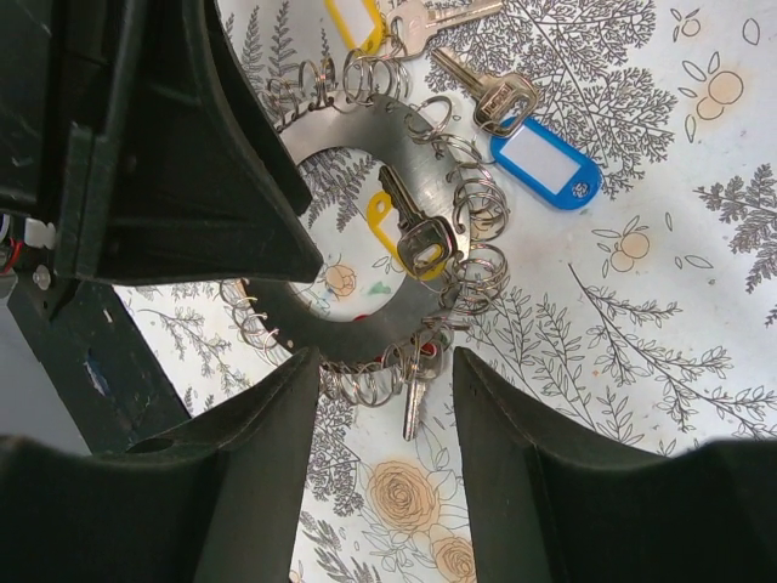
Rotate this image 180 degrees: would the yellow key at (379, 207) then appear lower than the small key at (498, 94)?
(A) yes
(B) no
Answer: B
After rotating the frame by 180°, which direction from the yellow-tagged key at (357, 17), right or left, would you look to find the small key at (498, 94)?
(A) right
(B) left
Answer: B
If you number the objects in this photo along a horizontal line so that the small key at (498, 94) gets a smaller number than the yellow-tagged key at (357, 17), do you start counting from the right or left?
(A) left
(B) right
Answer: B
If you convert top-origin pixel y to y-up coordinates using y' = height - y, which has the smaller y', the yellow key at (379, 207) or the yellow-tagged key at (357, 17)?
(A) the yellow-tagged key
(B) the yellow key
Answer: B
